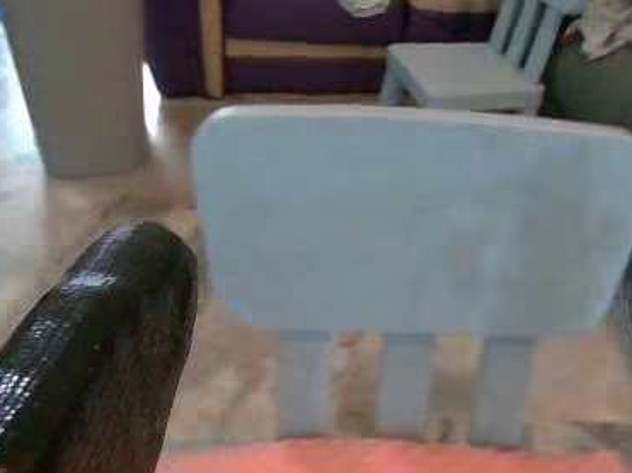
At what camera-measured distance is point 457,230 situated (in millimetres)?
537

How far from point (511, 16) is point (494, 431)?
1.13 metres

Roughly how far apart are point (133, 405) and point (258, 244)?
463mm

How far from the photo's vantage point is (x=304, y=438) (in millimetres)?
619

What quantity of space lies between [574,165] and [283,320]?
0.26 metres

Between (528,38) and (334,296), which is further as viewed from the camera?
(528,38)

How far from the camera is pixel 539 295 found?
0.56m

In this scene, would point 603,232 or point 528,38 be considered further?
point 528,38

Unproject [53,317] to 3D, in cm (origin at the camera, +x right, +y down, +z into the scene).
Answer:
(-2.7, 0.8, 7.5)

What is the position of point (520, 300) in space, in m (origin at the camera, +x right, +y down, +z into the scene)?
(0.170, 0.053, 0.561)

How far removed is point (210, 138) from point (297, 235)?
0.326 ft

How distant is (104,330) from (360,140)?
0.45 metres

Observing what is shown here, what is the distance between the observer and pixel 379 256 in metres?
0.55

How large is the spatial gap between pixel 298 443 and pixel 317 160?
0.25 metres

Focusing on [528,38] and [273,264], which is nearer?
[273,264]

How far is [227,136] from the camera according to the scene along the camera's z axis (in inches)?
20.04

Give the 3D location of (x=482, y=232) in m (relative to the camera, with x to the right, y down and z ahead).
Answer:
(0.133, -0.003, 0.538)

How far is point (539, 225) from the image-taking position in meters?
0.54

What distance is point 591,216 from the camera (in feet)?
1.75

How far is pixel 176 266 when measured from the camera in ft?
0.32

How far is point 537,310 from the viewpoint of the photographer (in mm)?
565
